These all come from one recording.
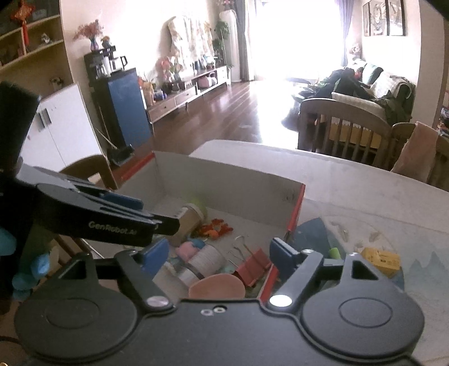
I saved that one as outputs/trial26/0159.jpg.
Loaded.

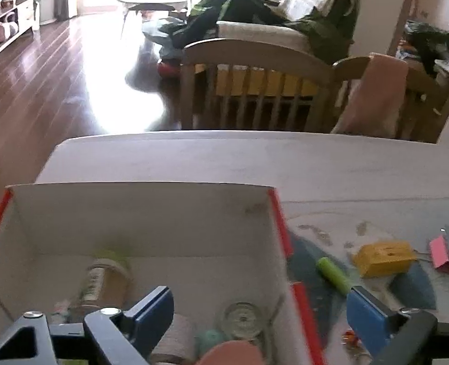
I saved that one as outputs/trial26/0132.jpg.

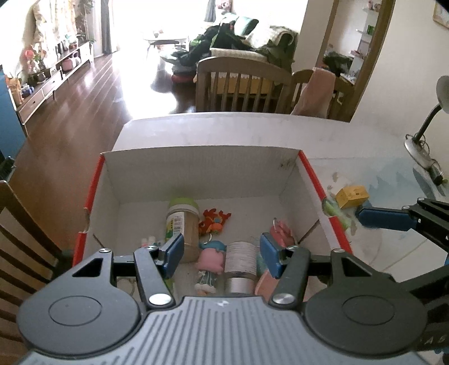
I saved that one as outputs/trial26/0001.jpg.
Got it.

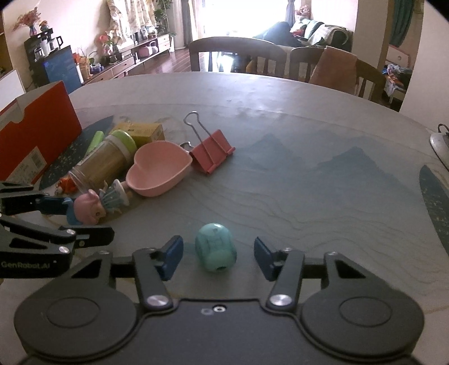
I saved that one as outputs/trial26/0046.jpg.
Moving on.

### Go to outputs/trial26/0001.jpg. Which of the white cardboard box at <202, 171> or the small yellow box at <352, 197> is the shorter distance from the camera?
The nearer one is the white cardboard box.

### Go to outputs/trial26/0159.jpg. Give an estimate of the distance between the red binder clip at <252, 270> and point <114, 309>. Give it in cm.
About 23 centimetres, straight-line.

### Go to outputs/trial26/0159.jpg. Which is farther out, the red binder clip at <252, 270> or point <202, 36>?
Point <202, 36>, I'd say.

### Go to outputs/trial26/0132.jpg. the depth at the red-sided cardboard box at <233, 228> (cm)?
Roughly 37 centimetres.

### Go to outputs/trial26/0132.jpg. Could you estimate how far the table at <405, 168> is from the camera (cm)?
Maybe 59 centimetres.

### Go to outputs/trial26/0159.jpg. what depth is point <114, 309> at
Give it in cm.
I'd estimate 5 centimetres.

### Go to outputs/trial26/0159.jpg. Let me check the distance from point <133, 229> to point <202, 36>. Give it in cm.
approx 408 centimetres

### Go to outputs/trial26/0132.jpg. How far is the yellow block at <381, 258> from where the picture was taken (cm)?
Depth: 38 centimetres.

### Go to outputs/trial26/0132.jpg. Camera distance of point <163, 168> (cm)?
Point <163, 168> sits about 52 centimetres away.

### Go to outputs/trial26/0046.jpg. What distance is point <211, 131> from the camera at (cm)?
Its depth is about 27 centimetres.

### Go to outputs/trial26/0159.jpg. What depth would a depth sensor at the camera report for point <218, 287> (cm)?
Close to 24 centimetres.

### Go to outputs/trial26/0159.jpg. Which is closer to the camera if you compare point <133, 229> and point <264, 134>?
Point <133, 229> is nearer the lens.

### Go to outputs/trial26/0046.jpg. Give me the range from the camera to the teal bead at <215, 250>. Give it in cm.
That's 14 centimetres.

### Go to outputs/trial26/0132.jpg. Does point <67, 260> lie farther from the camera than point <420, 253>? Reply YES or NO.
NO.

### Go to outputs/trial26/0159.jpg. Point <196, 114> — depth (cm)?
289 centimetres.

